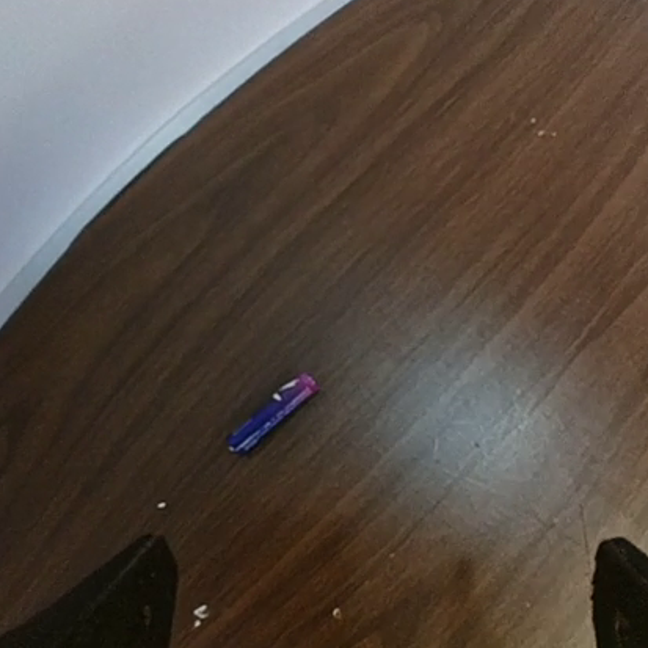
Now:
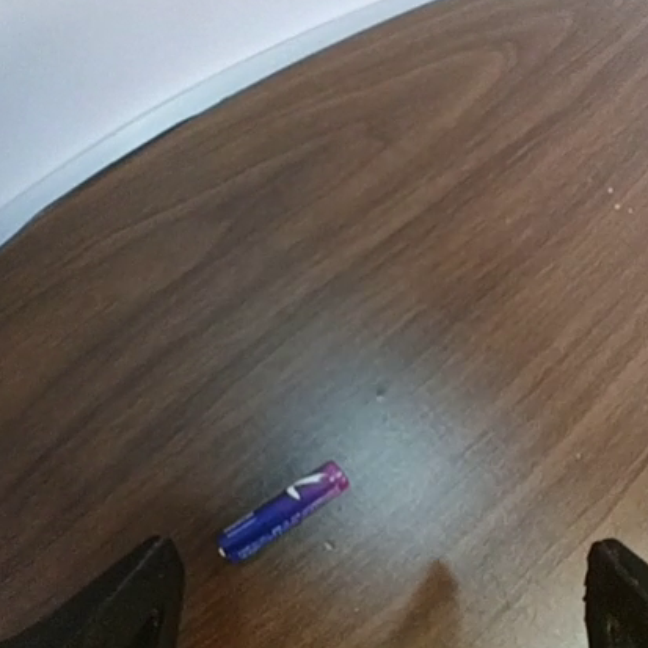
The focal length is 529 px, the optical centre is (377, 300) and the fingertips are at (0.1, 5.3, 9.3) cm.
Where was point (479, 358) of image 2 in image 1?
[418, 278]
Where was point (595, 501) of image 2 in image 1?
[533, 383]
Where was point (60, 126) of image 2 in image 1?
[85, 164]
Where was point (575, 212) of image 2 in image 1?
[499, 145]
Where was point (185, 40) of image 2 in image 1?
[163, 79]
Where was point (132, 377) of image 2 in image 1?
[161, 334]
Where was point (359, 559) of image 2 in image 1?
[335, 444]
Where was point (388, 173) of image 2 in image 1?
[334, 147]
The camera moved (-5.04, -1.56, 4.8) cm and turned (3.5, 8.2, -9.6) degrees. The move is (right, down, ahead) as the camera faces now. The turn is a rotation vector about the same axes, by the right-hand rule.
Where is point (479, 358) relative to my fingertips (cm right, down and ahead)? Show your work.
Match in image 1: (418, 278)
Lens distortion: small
With the camera's turn undone = (418, 278) rotated by (-3.5, -8.2, 9.6) degrees = (343, 311)
Parallax in x = 343 - 479 = -136 px
Pixels from centre = 343 - 377 = -34 px
Depth = (focal length × move right - pixels from centre × move ahead) / parallax = (529 × (-5.04) - (-34) × 4.8) / (-136) = (-2666.16 - (-163.2)) / (-136) = -2502.96 / (-136) = 18.4 cm
Right of the camera = (x - centre x) × depth / focal length = (479 - 377) × 18.4 / 529 = 3.5 cm
Down from the camera = (y - centre y) × depth / focal length = (358 - 300) × 18.4 / 529 = 2.0 cm
Offset = (right, down, depth) - fingertips = (3.5, 2.0, 18.4) - (0.1, 5.3, 9.3) = (3.4, -3.3, 9.1) cm
Would the fingertips close on that exact spot? no
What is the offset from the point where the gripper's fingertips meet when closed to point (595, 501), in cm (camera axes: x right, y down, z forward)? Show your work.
Match in image 1: (533, 383)
Lens distortion: too large to triangulate
Depth ≈ 16.7 cm
Right of the camera ≈ 7.7 cm
Down from the camera ≈ 7.1 cm
Offset = (right, down, depth) - fingertips = (7.7, 7.1, 16.7) - (0.1, 5.3, 9.3) = (7.6, 1.8, 7.4) cm
Would the fingertips close on that exact spot? no
